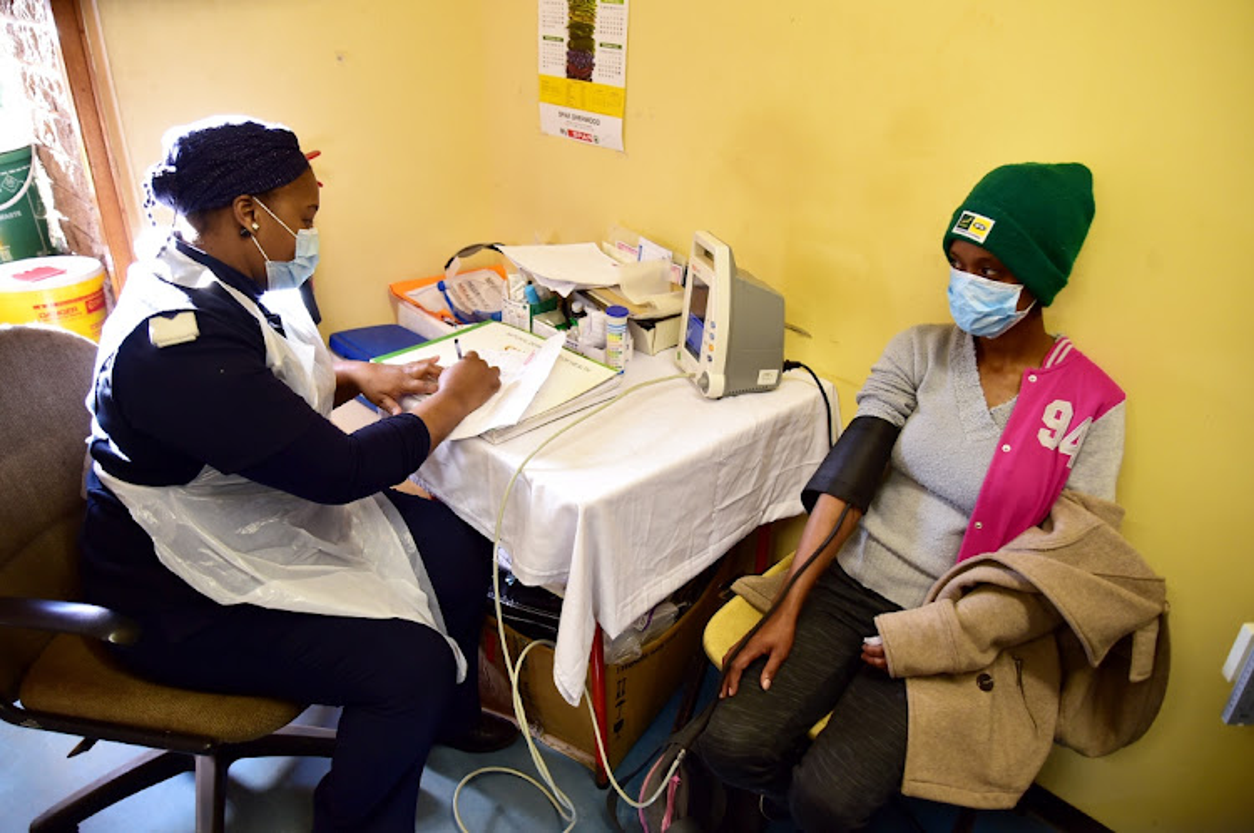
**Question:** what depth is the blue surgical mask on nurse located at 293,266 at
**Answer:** 1323 mm

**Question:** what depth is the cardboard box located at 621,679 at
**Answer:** 1575 mm

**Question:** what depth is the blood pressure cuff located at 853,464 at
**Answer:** 1423 mm

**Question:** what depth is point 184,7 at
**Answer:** 1719 mm

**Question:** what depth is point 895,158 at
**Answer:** 1519 mm

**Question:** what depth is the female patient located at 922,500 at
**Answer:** 1428 mm

